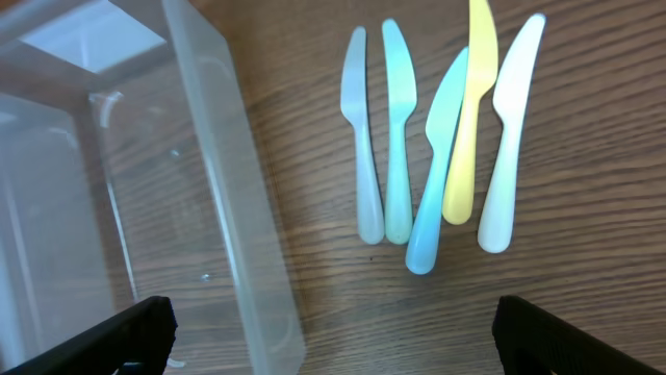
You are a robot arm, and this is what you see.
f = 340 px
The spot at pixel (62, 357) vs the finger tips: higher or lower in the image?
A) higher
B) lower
B) lower

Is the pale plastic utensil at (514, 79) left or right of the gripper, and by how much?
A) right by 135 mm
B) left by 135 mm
A) right by 135 mm

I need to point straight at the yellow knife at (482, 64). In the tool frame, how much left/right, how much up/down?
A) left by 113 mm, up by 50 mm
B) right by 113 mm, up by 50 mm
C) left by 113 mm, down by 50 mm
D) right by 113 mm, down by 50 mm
B) right by 113 mm, up by 50 mm

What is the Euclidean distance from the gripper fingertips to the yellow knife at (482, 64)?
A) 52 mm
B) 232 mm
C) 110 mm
B) 232 mm

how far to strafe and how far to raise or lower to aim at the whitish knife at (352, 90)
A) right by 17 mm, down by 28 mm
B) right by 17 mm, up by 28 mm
B) right by 17 mm, up by 28 mm

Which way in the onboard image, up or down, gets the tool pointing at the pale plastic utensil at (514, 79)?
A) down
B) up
B) up

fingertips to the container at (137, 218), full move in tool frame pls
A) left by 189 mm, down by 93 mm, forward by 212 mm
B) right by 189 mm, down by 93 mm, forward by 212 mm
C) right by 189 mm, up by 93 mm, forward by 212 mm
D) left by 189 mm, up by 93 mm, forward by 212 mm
A) left by 189 mm, down by 93 mm, forward by 212 mm

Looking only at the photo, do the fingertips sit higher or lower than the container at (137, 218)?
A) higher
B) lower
B) lower

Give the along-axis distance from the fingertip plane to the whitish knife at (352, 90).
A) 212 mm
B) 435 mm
A) 212 mm

